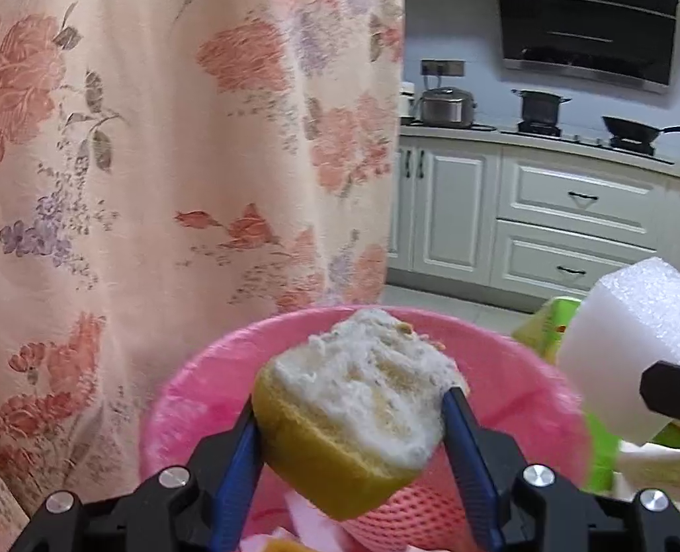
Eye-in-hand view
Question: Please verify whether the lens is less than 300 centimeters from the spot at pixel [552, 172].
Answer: Yes.

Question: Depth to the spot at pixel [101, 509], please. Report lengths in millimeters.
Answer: That's 67 millimeters.

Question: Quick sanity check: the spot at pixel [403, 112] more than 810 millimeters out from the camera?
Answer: Yes.

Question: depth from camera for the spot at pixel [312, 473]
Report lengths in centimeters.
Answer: The camera is 9.5 centimeters from the spot at pixel [312, 473].

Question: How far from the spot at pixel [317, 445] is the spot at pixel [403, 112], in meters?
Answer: The distance is about 2.018 meters.

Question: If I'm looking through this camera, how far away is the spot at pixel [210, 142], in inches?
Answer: That's 12.7 inches.

